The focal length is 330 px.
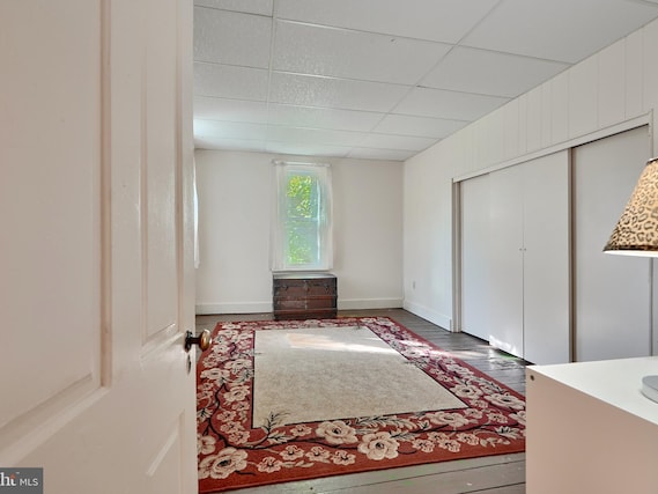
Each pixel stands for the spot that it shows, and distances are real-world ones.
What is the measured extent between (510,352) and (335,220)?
3.08 metres

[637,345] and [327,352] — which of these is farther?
[327,352]

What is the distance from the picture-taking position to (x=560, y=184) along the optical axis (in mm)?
2622

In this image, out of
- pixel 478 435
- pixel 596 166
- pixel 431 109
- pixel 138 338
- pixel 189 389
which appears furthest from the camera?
pixel 431 109

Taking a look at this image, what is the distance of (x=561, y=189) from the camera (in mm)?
2613

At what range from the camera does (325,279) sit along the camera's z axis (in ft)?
16.0

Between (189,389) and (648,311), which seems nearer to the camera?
(189,389)

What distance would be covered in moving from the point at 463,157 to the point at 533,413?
3.19m

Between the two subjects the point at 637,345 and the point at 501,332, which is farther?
the point at 501,332

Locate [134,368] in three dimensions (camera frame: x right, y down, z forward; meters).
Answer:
(-0.34, 0.21, 0.58)

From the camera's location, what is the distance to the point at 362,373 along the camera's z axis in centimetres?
274

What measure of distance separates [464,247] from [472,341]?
1.10 meters

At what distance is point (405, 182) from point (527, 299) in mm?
2934

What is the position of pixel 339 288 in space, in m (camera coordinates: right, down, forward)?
(0.17, 0.68, 5.34)

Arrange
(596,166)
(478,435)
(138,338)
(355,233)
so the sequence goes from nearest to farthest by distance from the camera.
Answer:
(138,338) → (478,435) → (596,166) → (355,233)

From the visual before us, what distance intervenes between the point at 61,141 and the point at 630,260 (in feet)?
9.56

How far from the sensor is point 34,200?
364 mm

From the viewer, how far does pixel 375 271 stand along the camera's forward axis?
215 inches

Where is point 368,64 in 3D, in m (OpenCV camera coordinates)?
(0.30, -1.36, 2.44)

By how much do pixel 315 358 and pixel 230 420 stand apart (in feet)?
3.89

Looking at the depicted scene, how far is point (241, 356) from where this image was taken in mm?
3114

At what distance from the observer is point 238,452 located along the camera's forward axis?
171cm

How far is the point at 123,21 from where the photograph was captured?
0.55 meters
